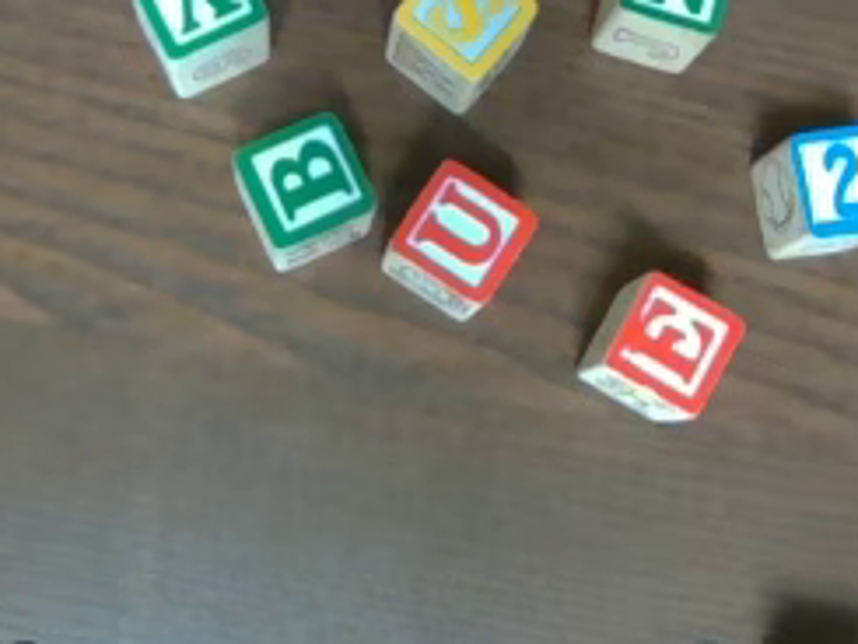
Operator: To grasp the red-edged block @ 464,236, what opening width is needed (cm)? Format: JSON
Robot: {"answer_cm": 3.0}
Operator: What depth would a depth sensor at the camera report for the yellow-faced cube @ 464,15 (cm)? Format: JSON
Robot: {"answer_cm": 31.1}
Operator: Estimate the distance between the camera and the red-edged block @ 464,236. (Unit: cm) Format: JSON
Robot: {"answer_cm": 30.1}
